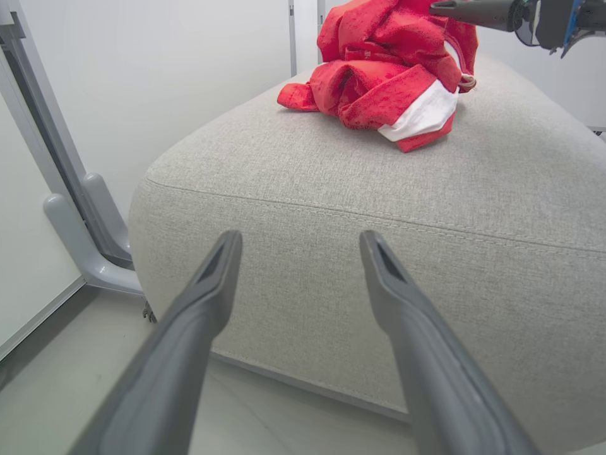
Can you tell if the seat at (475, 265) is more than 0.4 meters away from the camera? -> No.
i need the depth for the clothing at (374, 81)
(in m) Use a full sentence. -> By my estimate, the clothing at (374, 81) is 0.277 meters from the camera.
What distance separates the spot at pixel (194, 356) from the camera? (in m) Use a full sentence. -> Seen from the camera, the spot at pixel (194, 356) lies at a depth of 0.070 meters.
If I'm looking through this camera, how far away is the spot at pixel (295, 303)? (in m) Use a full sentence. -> The spot at pixel (295, 303) has a depth from the camera of 0.293 meters.
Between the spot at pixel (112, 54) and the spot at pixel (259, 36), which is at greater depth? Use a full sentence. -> In terms of distance to the camera, between the spot at pixel (112, 54) and the spot at pixel (259, 36) the larger belongs to the spot at pixel (259, 36).
